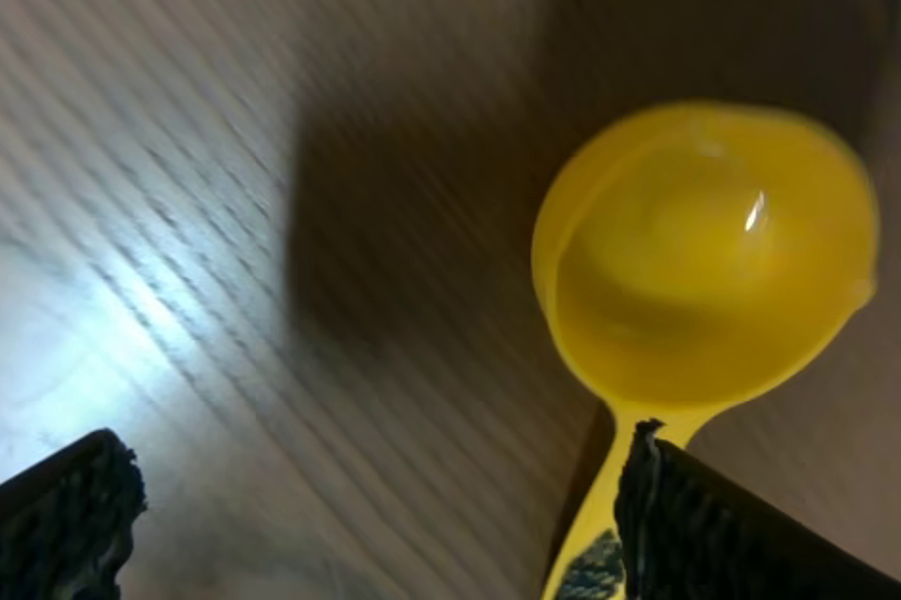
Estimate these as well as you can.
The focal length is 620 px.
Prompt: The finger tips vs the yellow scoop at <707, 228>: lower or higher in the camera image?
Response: lower

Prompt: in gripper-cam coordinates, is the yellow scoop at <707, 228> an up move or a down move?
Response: up

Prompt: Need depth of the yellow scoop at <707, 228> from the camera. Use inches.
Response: 5.6 inches

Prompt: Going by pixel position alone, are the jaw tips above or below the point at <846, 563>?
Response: above

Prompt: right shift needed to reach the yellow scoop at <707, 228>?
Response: yes

